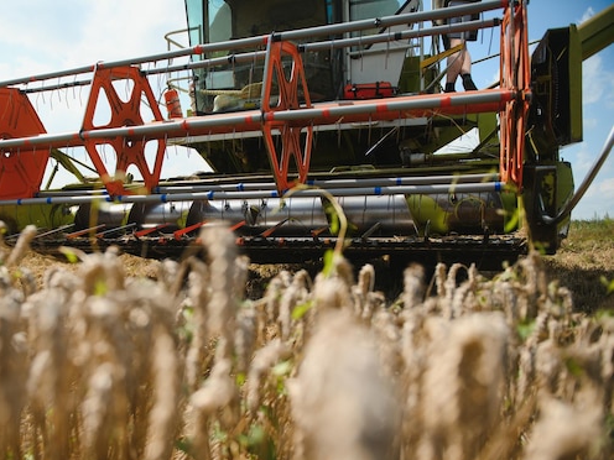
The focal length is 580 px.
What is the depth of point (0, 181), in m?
4.342
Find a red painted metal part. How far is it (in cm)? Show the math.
Pixel: (281, 105)
Endpoints: (281, 41), (290, 188)
Apparent size = √((290 - 281)² + (188 - 41)²) = 147 px
True size ≈ 100.0 cm
Depth = focal length × true size / apparent size = 580 × 100.0 / 147 = 394.6 cm
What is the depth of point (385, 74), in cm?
490.1
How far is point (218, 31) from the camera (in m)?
5.471
